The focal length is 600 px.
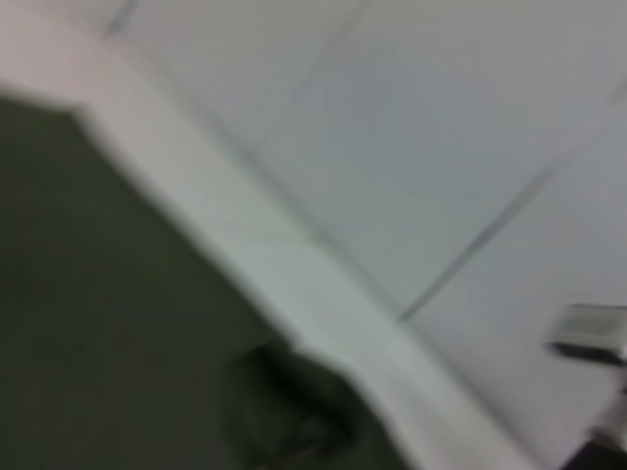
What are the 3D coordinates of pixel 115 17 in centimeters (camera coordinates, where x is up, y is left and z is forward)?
(42.2, 36.3, 114.4)

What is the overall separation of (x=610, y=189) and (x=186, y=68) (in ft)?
2.426

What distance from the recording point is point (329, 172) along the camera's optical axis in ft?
3.200

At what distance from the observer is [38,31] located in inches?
33.53

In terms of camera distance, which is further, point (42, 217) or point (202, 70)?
point (202, 70)

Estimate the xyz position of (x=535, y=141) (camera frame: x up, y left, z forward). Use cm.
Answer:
(13.6, -31.8, 83.8)

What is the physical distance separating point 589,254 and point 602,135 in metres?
0.159

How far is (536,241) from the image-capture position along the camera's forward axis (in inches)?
32.87

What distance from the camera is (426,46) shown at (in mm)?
912

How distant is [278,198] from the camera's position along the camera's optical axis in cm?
100.7

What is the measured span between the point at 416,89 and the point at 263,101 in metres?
0.272

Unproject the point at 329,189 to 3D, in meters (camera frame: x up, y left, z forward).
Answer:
(0.081, -0.037, 0.974)

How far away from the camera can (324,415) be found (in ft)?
1.661

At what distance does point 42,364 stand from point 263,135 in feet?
2.425

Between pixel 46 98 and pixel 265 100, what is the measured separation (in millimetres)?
429

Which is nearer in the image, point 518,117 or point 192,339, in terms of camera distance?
point 192,339

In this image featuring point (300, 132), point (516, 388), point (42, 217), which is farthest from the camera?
point (300, 132)

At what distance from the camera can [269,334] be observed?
1.867 ft

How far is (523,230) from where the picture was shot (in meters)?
0.843

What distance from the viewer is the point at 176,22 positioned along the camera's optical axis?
111.6 centimetres

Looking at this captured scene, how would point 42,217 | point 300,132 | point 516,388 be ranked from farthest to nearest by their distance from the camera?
point 300,132
point 516,388
point 42,217

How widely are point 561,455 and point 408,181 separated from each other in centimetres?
43.7

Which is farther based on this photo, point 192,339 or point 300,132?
point 300,132
